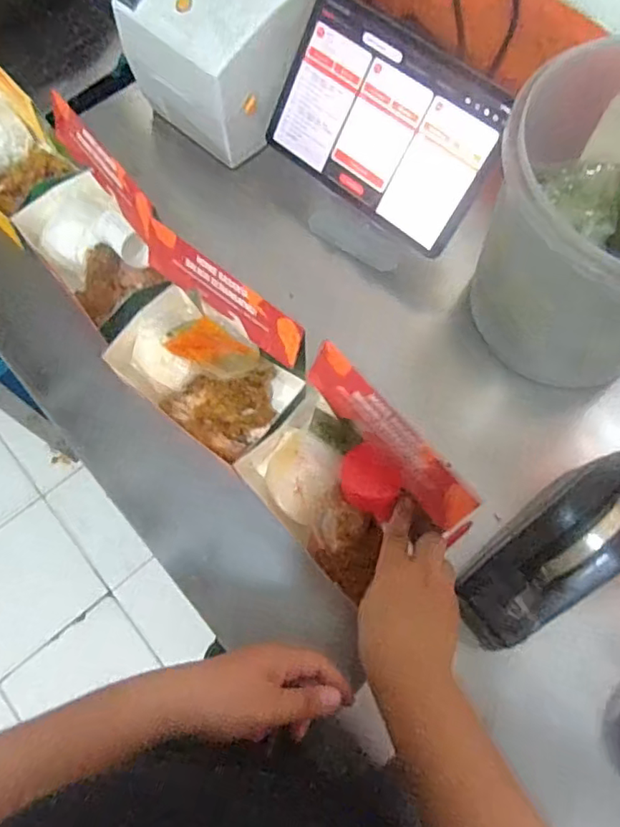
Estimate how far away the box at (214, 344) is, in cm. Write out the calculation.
Opposite edges: (116, 311), (278, 418)
Real span ≈ 18.8 cm
Span in the image = √((278 - 116)² + (418 - 311)²) = 194 px
Focal length ≈ 580 px
Distance = focal length × real span / span in the image = 580 × 18.8 / 194 = 56.2 cm
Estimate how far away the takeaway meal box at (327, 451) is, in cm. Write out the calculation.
Opposite edges: (309, 370), (465, 535)
Real span ≈ 19.6 cm
Span in the image = √((465 - 309)² + (535 - 370)²) = 227 px
Distance = focal length × real span / span in the image = 580 × 19.6 / 227 = 50.1 cm
